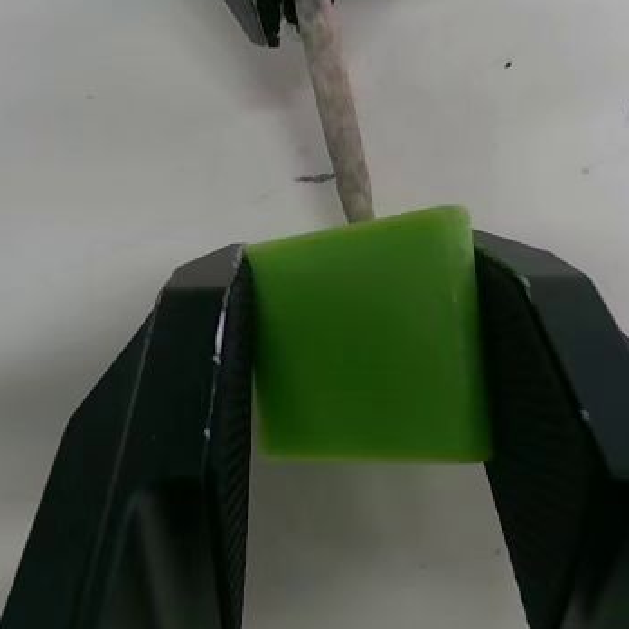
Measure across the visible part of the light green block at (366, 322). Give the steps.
Actual span ≈ 2.8 cm
Edges: (359, 225), (377, 459)
Apparent span = √((377 − 359)² + (459 − 225)²) = 235 px
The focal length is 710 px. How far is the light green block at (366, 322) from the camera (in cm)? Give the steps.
Depth = focal length × actual span / apparent span = 710 × 2.8 / 235 = 8.5 cm
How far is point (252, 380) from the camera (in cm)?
8.9
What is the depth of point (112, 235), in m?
0.111
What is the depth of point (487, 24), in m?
0.118
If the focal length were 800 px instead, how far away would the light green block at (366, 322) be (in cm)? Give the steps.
Depth = focal length × actual span / apparent span = 800 × 2.8 / 235 = 9.5 cm
